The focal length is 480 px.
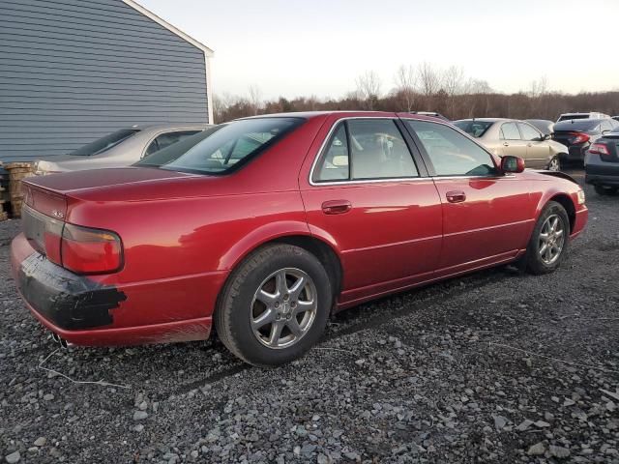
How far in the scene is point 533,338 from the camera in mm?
3072

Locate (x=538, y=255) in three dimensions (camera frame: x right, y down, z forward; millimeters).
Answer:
(2078, 215, 4332)

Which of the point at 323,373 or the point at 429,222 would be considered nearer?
the point at 323,373

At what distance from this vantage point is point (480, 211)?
369 centimetres

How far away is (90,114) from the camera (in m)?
11.6

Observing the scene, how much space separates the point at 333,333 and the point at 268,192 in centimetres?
115

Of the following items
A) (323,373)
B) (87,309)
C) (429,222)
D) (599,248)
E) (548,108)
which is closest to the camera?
(87,309)

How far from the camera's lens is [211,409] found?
2.34 meters

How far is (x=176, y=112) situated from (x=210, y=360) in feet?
37.3

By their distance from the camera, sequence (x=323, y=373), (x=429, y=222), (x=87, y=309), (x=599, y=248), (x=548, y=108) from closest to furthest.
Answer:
(x=87, y=309), (x=323, y=373), (x=429, y=222), (x=599, y=248), (x=548, y=108)

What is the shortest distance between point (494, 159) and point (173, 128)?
14.3ft

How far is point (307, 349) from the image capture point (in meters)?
2.87

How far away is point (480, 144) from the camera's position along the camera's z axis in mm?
3926

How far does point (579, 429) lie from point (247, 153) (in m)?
2.18

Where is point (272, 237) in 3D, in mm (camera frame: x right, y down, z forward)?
(-204, 29, 2607)

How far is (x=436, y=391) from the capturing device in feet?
8.10

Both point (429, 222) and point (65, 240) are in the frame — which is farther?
point (429, 222)

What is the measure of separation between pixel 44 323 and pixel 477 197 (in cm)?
301

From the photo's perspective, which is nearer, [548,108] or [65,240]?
[65,240]

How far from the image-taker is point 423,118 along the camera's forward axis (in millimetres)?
3676

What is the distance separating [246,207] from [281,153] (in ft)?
1.44

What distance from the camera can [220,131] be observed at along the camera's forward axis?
3453 mm

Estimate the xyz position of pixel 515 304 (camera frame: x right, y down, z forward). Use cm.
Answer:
(161, 56, 371)
